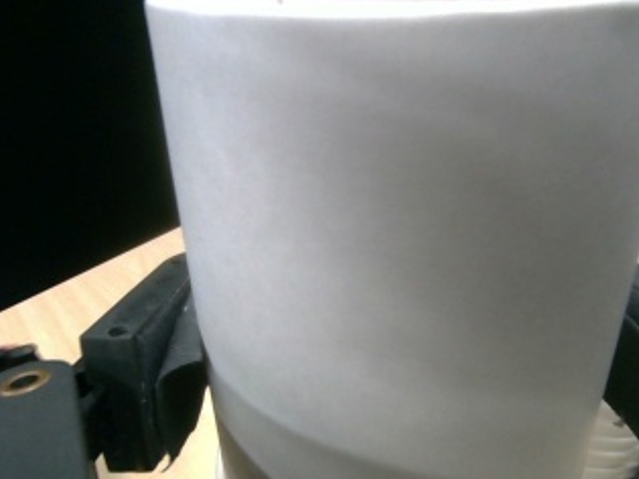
I want to know how far the cup at (410,230) is from the camera. No need to be exact. -> 46 mm.
Who is nearer to the camera, the surface at (86,250) or the surface at (386,256)? -> The surface at (386,256).
Let me know the depth of the surface at (171,346). No need to be exact. -> 73 mm.
